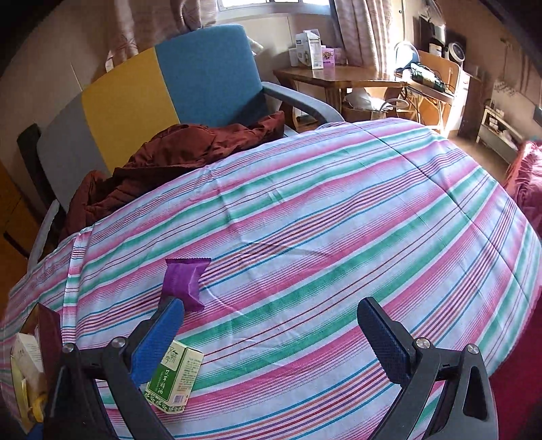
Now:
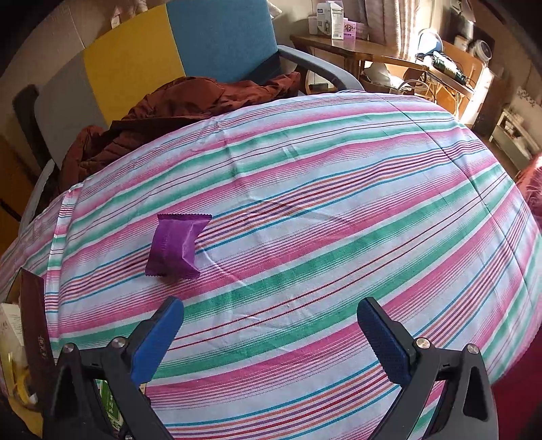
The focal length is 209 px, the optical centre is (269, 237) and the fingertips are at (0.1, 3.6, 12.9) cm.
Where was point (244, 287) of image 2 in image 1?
[241, 316]
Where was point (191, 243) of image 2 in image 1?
[195, 282]
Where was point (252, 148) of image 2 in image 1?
[242, 195]
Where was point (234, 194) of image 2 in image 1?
[229, 239]
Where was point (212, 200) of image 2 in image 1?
[211, 245]
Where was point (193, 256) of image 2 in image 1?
[198, 293]
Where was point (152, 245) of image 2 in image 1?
[163, 285]
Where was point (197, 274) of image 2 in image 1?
[202, 308]
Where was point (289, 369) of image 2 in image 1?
[282, 380]
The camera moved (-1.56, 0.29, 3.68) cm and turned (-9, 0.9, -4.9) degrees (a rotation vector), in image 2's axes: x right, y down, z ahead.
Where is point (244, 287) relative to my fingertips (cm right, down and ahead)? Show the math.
In image 1: (241, 316)
Lens distortion: too large to triangulate
Depth by eye ≈ 17.0 cm
Right of the camera = (x - centre x) * depth / focal length = (244 - 269) * 17.0 / 209 = -2.0 cm
Down from the camera = (y - centre y) * depth / focal length = (287 - 237) * 17.0 / 209 = 4.1 cm
Offset = (right, down, depth) - fingertips = (-2.0, 4.1, 17.0) - (0.1, 3.6, 12.9) = (-2.1, 0.5, 4.1) cm
Is that point where the fingertips would close? no
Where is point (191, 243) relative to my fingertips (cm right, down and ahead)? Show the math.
In image 1: (195, 282)
Lens distortion: small
With the camera's turn undone = (195, 282) rotated by (9, -0.9, 4.9) degrees = (191, 242)
Parallax in y = 242 - 243 = -1 px, too small to triangulate
Depth by eye ≈ 17.0 cm
Right of the camera ≈ -6.7 cm
Down from the camera ≈ 0.5 cm
Offset = (right, down, depth) - fingertips = (-6.7, 0.5, 17.0) - (0.1, 3.6, 12.9) = (-6.8, -3.1, 4.1) cm
Is that point where the fingertips would close? no
